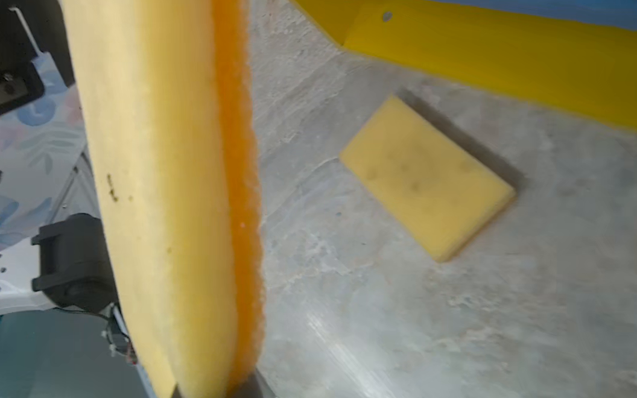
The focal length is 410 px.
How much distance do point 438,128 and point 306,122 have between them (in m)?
0.13

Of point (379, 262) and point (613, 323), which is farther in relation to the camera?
point (379, 262)

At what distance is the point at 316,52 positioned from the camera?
1.439 feet

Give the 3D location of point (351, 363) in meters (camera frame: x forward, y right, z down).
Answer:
(0.366, 0.022, 0.125)

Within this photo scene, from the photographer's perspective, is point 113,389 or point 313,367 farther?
point 113,389

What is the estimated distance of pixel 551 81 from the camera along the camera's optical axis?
0.32 metres

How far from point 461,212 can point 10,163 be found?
658 mm

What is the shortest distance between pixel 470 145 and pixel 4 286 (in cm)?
43.9

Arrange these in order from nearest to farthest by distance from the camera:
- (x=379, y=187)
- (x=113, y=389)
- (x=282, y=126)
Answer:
1. (x=379, y=187)
2. (x=282, y=126)
3. (x=113, y=389)

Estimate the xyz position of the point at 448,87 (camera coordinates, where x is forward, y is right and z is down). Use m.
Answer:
(0.367, 0.103, -0.089)

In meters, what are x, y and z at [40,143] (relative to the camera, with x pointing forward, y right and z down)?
(0.594, -0.467, -0.084)

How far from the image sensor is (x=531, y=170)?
0.33 m

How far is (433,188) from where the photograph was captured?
33.8 cm

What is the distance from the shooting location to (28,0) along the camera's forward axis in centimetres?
17.1

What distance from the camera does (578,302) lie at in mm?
306

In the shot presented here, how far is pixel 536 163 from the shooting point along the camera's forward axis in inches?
12.94

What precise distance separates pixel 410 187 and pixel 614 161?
0.12 metres

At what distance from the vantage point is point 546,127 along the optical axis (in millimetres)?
329

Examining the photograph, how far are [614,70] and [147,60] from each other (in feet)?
1.08

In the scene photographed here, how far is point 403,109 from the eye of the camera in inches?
14.19

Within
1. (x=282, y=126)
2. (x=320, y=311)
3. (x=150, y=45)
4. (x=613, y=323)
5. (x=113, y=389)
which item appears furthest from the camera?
(x=113, y=389)

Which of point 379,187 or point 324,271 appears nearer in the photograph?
point 379,187

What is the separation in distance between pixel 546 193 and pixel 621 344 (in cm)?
8.8
